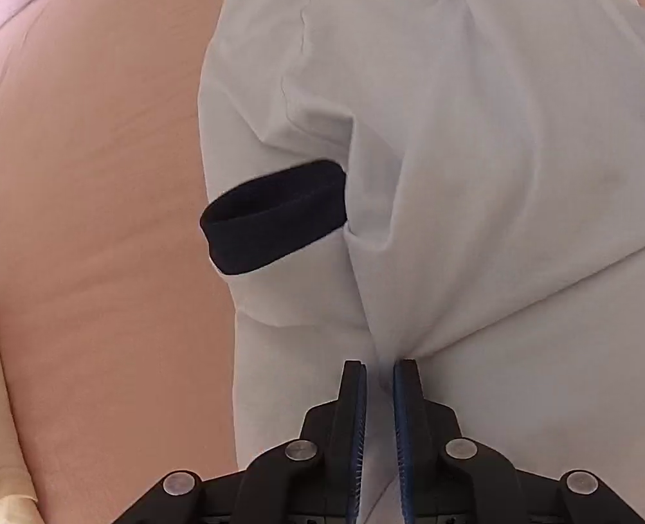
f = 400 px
Query: What depth would a depth sensor at the camera report for point (235, 308)?
Result: 15.7 cm
Query: Is it the case that point (144, 150) lies farther from the camera than point (499, 352)? Return a boolean.
Result: True
Query: How far is point (226, 498) from where the picture was taken?
Result: 6.9 cm
Query: In three-dimensional space, how far apart are point (144, 150) and point (310, 397)?
Result: 17.6 cm
